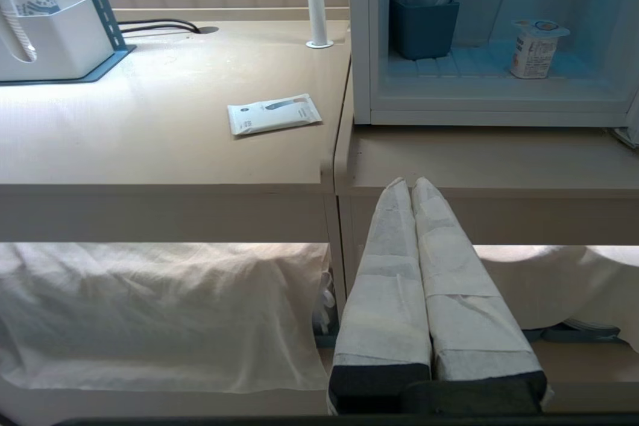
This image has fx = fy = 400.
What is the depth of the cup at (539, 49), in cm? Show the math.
True size ≈ 7.3 cm
Endpoints: (538, 78), (541, 20)
Apparent size = sqrt((541 - 538)^2 + (78 - 20)^2) = 58 px
Distance from the camera = focal length * true size / apparent size = 400 * 7.3 / 58 = 50.3 cm
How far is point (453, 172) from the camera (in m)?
0.467
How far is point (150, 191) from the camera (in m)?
0.454
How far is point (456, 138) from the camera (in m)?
0.521
